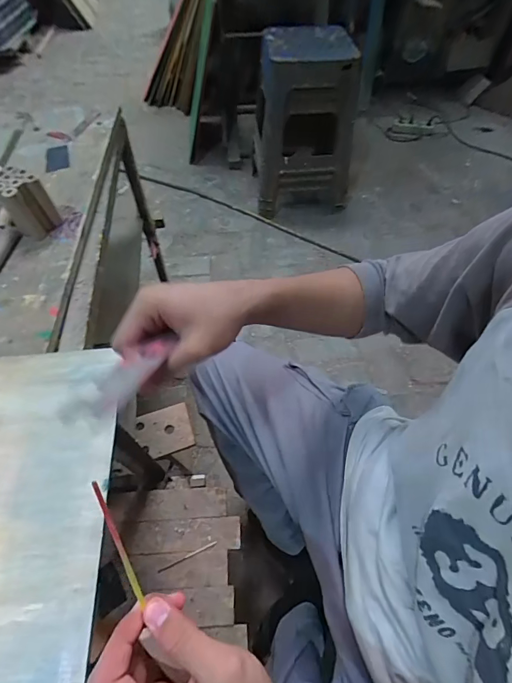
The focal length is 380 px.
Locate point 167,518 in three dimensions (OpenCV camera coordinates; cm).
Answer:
(-15.6, 31.2, 66.2)

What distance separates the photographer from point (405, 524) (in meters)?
0.336

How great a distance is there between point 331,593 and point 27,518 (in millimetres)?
353

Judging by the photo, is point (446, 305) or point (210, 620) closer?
point (446, 305)

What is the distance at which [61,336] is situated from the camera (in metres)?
0.503

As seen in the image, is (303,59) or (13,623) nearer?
(13,623)

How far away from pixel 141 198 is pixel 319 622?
0.957m

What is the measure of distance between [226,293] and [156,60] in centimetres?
261.4

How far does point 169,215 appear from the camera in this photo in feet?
5.179

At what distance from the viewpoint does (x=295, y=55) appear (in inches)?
49.56

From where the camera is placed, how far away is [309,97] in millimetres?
1258

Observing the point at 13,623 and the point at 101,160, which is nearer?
the point at 13,623

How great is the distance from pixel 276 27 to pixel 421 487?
1.445 m

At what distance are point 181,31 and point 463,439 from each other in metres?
2.304

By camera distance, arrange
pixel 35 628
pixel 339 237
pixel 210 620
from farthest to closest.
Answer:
pixel 339 237 > pixel 210 620 > pixel 35 628

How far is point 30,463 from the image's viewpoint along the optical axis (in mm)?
375

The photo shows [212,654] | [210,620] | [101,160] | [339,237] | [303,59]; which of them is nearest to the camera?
[212,654]

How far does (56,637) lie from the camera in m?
0.299

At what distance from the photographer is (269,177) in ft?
4.764

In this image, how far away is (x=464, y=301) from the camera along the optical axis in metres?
0.313

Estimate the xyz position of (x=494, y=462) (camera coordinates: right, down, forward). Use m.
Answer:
(0.136, 0.069, 0.215)

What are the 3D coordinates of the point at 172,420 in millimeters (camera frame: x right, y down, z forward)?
(-163, 154, 735)

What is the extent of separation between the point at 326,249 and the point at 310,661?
129.7 centimetres
